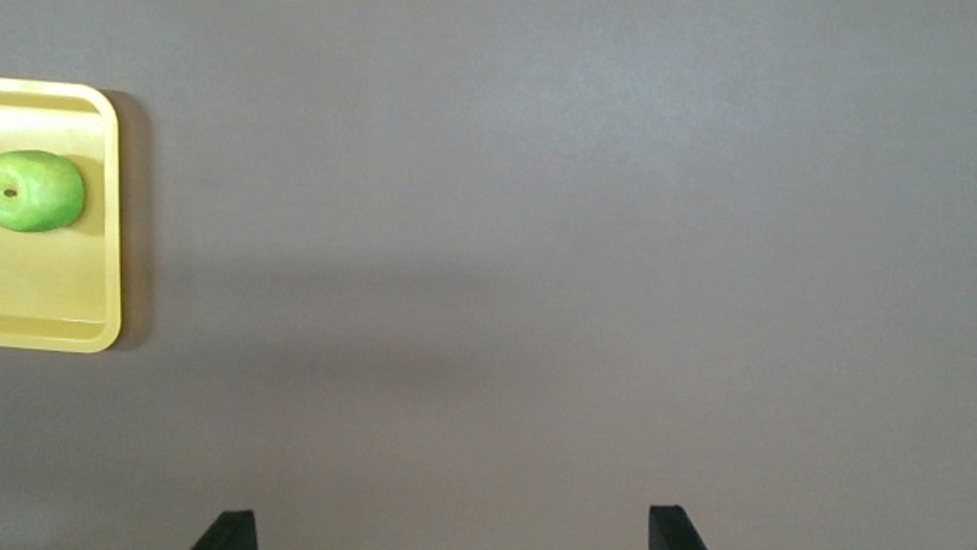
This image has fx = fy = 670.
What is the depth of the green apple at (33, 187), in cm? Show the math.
Real size ≈ 7.5 cm
Edges: (33, 150), (33, 231)
Apparent size = 231 - 150 = 81 px
Distance = focal length × real size / apparent size = 670 × 7.5 / 81 = 62.0 cm
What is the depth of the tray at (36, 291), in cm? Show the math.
Real size ≈ 26.2 cm
Edges: (31, 81), (31, 348)
Apparent size = 348 - 81 = 267 px
Distance = focal length × real size / apparent size = 670 × 26.2 / 267 = 65.7 cm
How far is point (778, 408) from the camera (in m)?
0.69
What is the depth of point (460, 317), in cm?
68.0
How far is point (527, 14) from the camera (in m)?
0.63
